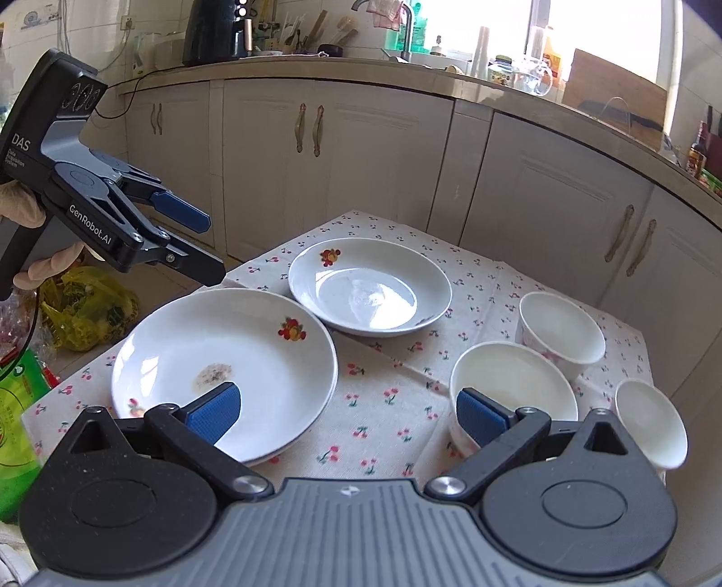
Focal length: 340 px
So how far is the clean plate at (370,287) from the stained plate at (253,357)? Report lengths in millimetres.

167 millimetres

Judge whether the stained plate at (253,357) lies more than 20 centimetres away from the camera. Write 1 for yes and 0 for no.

1

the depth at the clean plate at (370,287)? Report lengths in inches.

15.5 inches

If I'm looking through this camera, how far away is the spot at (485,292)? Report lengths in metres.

0.423 metres

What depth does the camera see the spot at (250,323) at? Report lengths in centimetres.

30.6 centimetres

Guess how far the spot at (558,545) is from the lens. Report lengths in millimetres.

35 millimetres

